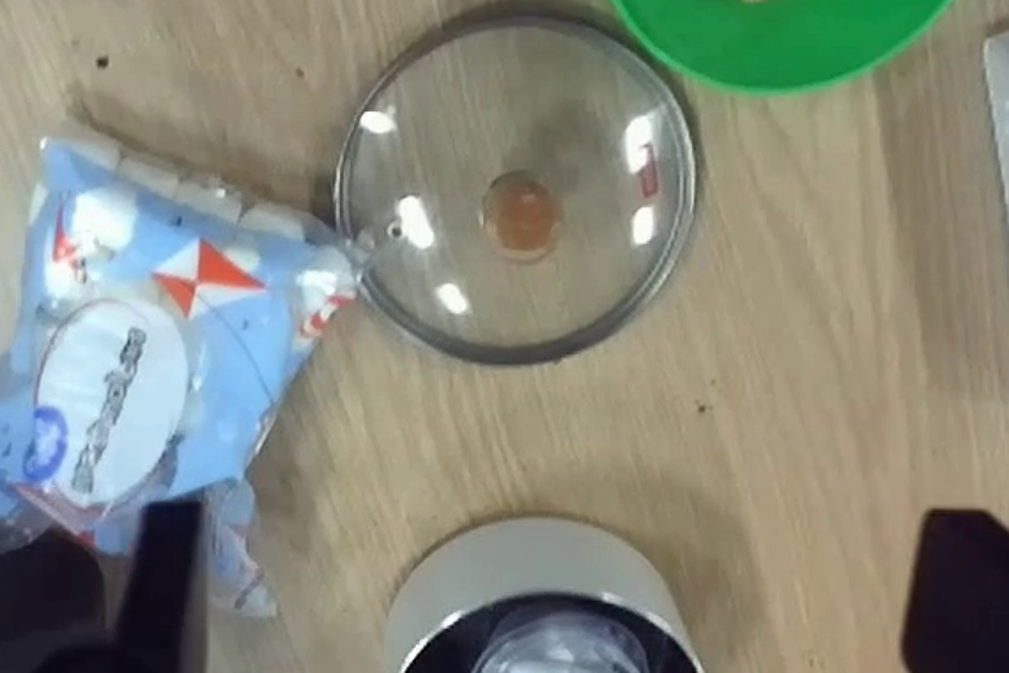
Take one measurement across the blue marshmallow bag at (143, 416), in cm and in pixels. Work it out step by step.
True size: about 19.9 cm
Edges: (108, 551), (205, 179)
Size in the image = sqrt((205 - 108)^2 + (551 - 179)^2) = 384 px
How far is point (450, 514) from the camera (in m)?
0.70
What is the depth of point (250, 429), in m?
0.64
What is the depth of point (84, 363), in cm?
60.8
